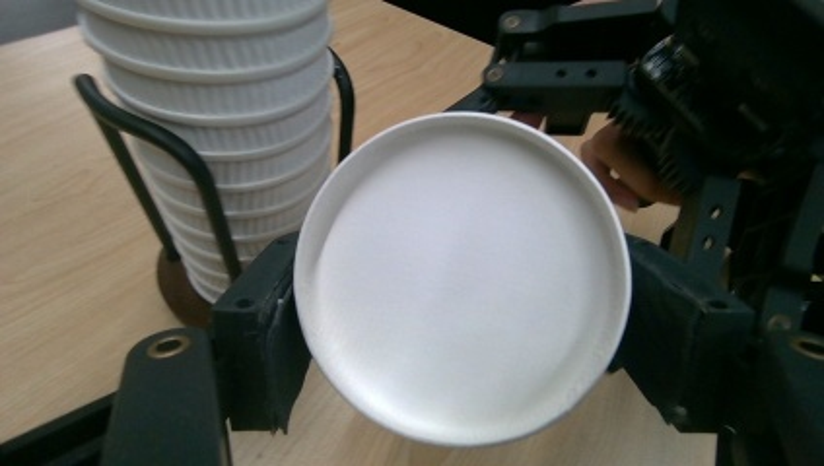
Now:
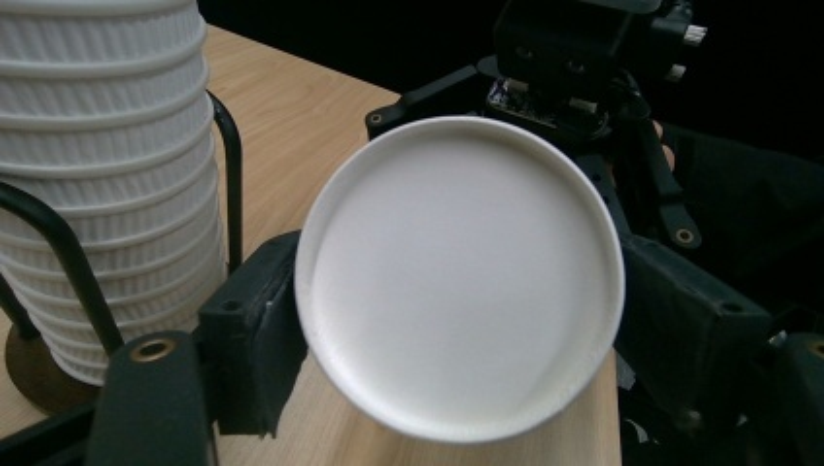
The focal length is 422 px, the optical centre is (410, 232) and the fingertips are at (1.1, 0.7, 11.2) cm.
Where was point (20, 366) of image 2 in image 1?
[167, 282]
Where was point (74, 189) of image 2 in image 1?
[215, 136]
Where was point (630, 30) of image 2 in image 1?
out of view
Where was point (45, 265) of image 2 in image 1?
[189, 201]
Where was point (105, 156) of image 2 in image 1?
[241, 107]
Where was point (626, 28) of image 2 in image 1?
out of view
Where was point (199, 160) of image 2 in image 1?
[317, 114]
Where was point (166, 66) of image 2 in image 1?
[295, 24]
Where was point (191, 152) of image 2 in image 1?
[311, 107]
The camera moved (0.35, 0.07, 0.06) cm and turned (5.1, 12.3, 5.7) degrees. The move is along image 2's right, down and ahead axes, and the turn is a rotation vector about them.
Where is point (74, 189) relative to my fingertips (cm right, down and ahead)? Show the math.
Match in image 1: (215, 136)
Lens distortion: small, but the parallax is too slight for a reliable depth
Depth by eye ≈ 12.1 cm
Right of the camera = (x - centre x) * depth / focal length = (74 - 410) * 12.1 / 422 = -9.6 cm
Down from the camera = (y - centre y) * depth / focal length = (189 - 232) * 12.1 / 422 = -1.2 cm
Offset = (right, down, depth) - fingertips = (-9.6, -1.2, 12.1) - (1.1, 0.7, 11.2) = (-10.7, -1.9, 0.9) cm
Would the fingertips close on that exact spot? no
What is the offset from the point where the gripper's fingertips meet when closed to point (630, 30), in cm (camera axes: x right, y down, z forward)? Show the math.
Match in image 1: out of view, so can't triangulate
Depth by eye ≈ 12.9 cm
Right of the camera = (x - centre x) * depth / focal length = (630 - 410) * 12.9 / 422 = 6.7 cm
Down from the camera = (y - centre y) * depth / focal length = (30 - 232) * 12.9 / 422 = -6.2 cm
Offset = (right, down, depth) - fingertips = (6.7, -6.2, 12.9) - (1.1, 0.7, 11.2) = (5.6, -6.9, 1.7) cm
Would the fingertips close on that exact spot? no
